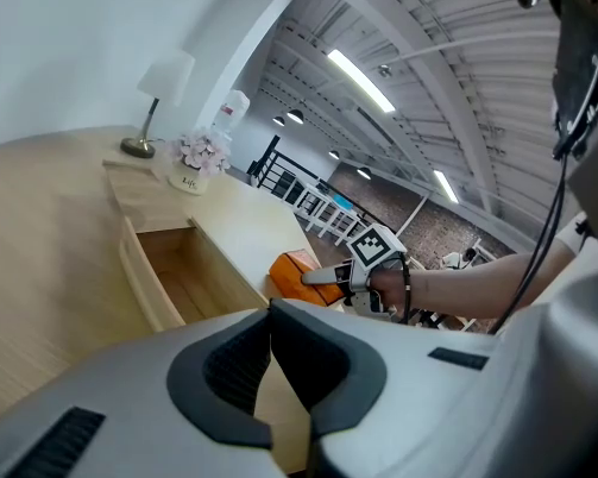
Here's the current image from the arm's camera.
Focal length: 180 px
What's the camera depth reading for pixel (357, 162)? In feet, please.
Pixel (357, 162) is at a depth of 15.6 feet.

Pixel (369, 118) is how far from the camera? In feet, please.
The distance between the lens and pixel (369, 118) is 10.9 feet.

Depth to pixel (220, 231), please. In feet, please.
From where the picture was taken, pixel (220, 231) is about 1.4 feet away.

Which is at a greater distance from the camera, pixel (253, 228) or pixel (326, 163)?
Of the pair pixel (253, 228) and pixel (326, 163), the one farther out is pixel (326, 163).

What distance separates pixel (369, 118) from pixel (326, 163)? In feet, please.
Measured in 3D, the distance from pixel (369, 118) to pixel (326, 163) is 5.5 feet.

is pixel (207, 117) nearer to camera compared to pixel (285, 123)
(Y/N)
Y

